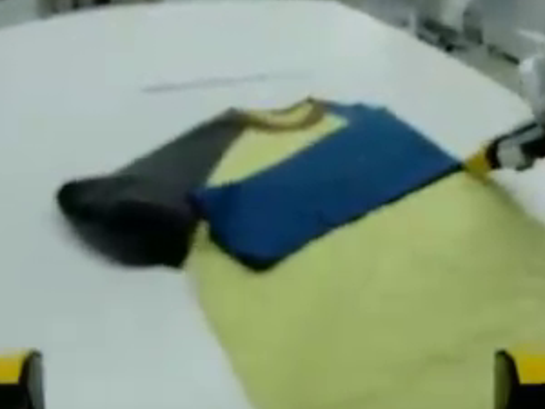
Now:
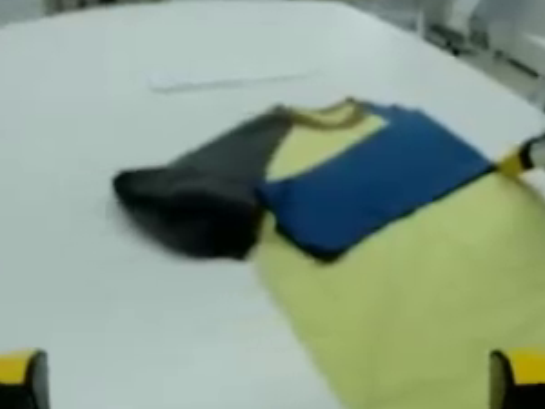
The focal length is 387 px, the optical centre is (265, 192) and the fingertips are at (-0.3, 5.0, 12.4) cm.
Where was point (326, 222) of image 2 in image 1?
[264, 229]
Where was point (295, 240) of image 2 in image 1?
[228, 249]
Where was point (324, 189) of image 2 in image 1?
[267, 195]
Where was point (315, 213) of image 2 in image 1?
[253, 220]
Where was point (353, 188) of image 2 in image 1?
[298, 192]
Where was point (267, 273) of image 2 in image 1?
[199, 283]
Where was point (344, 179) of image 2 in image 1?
[290, 183]
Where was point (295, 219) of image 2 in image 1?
[231, 226]
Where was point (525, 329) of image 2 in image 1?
[484, 338]
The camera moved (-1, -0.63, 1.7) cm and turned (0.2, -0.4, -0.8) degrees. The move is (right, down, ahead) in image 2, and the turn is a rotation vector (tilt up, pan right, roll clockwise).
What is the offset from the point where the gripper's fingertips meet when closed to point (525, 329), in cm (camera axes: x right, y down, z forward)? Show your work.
Match in image 1: (484, 338)
Lens distortion: too large to triangulate
Depth by eye ≈ 24.6 cm
Right of the camera ≈ 21.1 cm
Down from the camera ≈ 11.1 cm
From the fingertips = (right, down, depth) - fingertips = (21.1, 11.1, 24.6) - (-0.3, 5.0, 12.4) = (21.4, 6.1, 12.2) cm
Would closing now pinch that exact spot? no
